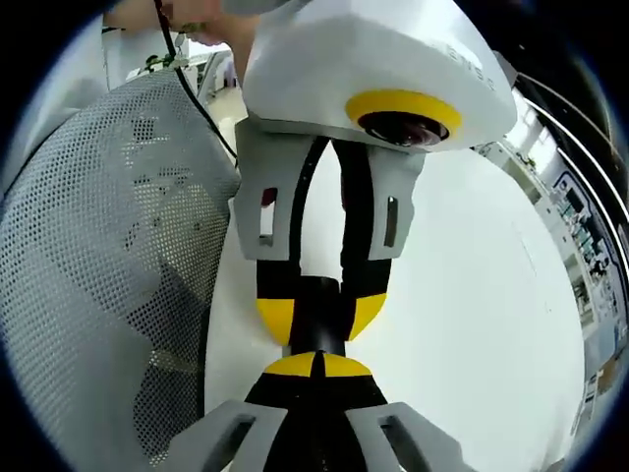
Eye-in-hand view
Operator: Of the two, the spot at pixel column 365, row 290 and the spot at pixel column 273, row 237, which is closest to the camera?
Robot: the spot at pixel column 273, row 237
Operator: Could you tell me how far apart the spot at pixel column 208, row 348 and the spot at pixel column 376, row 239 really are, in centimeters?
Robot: approximately 13.9 centimetres
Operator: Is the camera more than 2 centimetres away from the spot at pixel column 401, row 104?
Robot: yes
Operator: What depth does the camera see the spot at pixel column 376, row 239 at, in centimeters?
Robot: approximately 10.9 centimetres
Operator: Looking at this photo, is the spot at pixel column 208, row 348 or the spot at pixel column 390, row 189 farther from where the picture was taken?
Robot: the spot at pixel column 208, row 348
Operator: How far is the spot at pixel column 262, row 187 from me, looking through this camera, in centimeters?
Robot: approximately 8.7 centimetres
